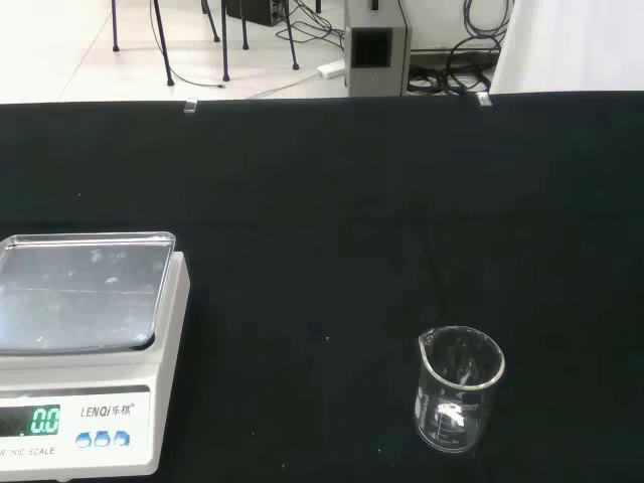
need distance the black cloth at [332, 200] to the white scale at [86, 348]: 0.39 metres.
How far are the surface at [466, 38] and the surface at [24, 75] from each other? 1.74 metres.
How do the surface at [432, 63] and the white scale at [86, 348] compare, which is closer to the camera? The white scale at [86, 348].
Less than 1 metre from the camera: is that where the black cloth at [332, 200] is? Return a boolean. True
